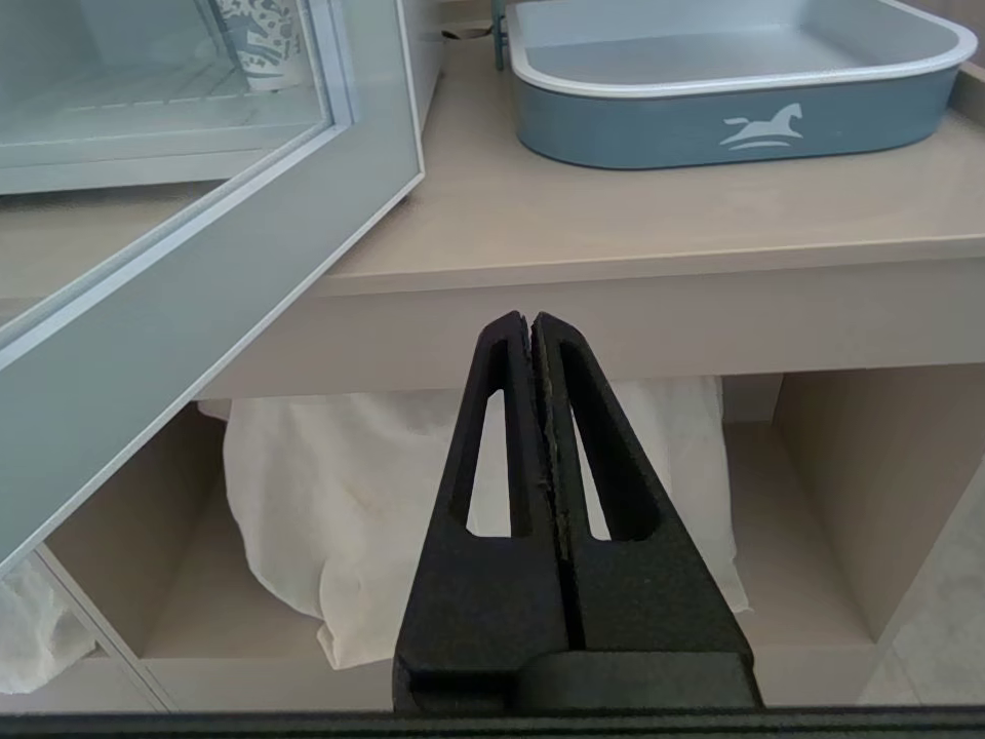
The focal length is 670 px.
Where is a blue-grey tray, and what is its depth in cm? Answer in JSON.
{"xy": [718, 113], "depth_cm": 46.3}
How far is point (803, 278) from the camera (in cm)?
40.9
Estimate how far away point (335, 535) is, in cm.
71.6
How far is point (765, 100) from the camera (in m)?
0.46
